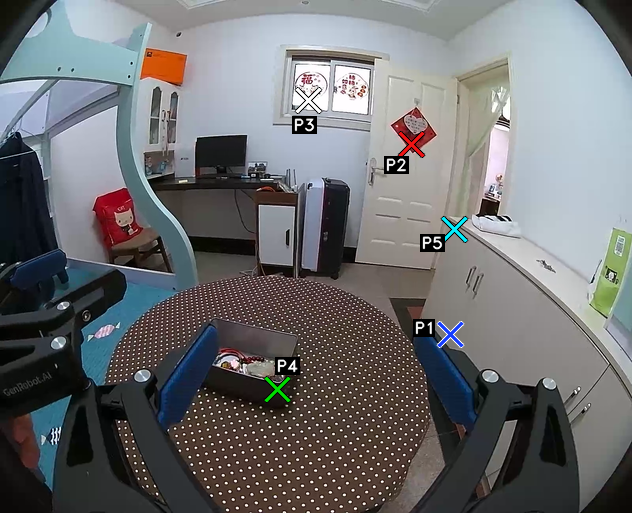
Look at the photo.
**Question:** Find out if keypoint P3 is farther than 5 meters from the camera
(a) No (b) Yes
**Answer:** a

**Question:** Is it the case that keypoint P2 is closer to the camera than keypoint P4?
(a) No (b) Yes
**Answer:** a

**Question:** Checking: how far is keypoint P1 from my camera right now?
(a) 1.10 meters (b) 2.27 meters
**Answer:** a

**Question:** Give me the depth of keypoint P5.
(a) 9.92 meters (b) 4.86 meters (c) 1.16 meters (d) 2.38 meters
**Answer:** c

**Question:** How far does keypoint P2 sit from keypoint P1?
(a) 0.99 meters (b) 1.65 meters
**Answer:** b

